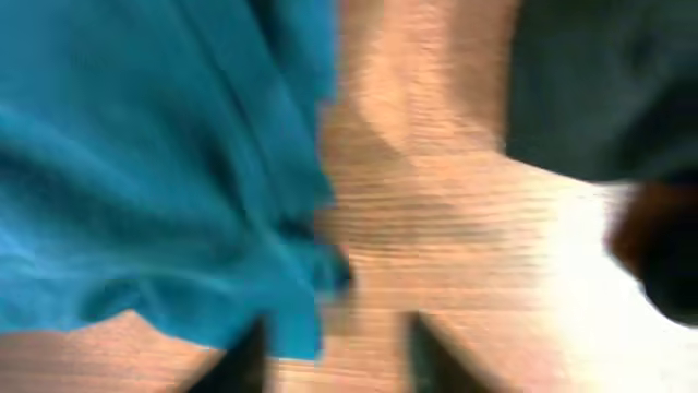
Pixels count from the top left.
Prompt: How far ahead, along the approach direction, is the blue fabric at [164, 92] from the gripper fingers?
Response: 6.8 cm

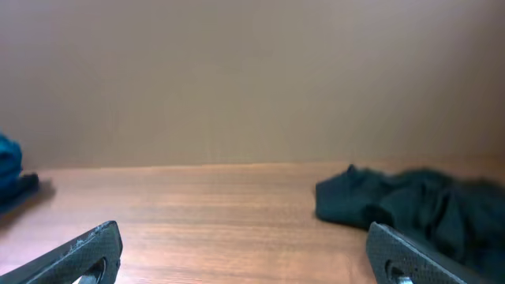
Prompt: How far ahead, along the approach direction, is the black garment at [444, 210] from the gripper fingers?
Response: 19.0 cm

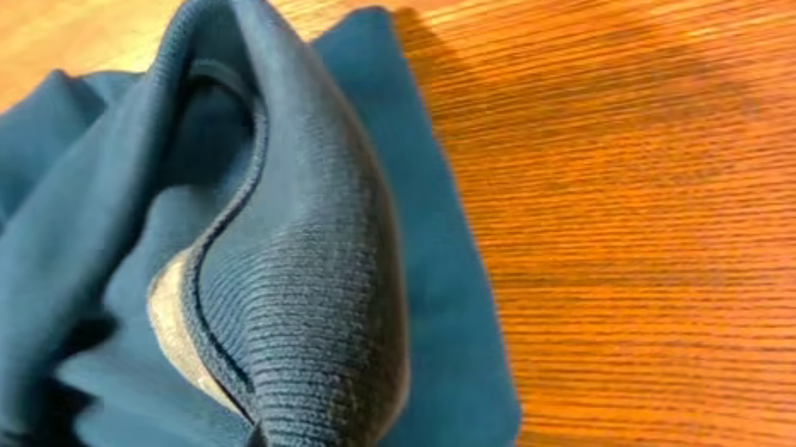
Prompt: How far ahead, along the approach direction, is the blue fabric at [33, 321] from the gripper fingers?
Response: 6.9 cm

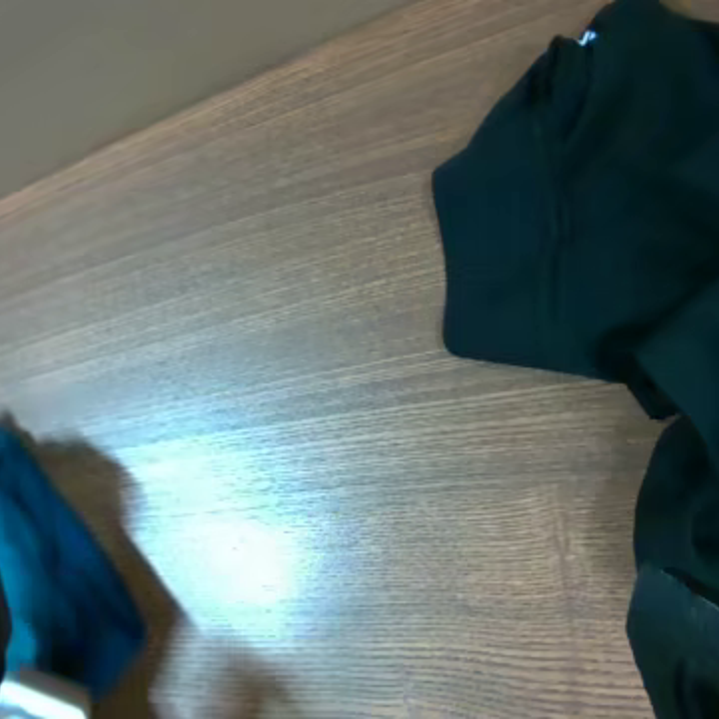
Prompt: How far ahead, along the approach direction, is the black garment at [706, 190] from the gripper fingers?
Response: 16.4 cm

